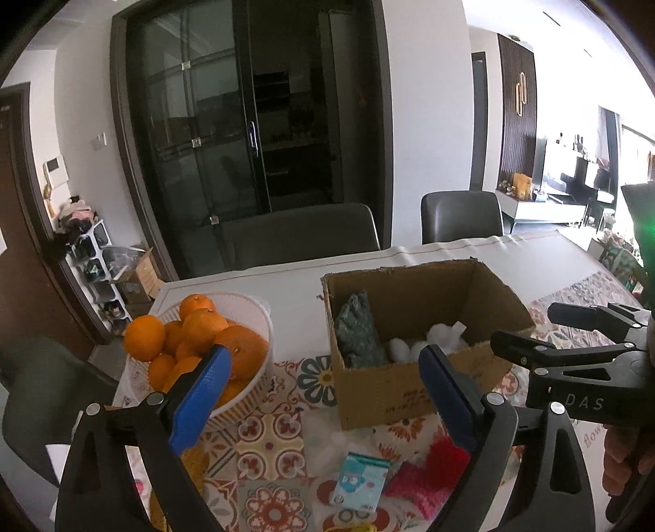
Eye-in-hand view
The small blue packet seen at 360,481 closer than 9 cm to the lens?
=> No.
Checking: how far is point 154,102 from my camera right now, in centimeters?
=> About 93.3 cm.
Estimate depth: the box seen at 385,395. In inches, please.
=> About 9.0 in.
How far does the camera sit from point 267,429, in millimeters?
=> About 296 mm.
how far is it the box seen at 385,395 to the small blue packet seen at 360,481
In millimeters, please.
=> About 111 mm.
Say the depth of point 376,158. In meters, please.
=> About 1.391 m.
